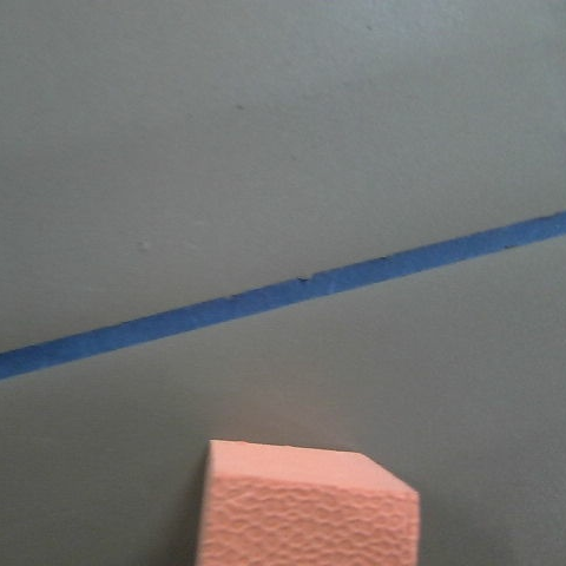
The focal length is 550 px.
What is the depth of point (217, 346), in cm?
21.8
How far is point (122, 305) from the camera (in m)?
0.218
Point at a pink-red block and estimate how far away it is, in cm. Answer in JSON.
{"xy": [282, 506], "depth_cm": 15.5}
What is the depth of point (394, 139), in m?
0.234
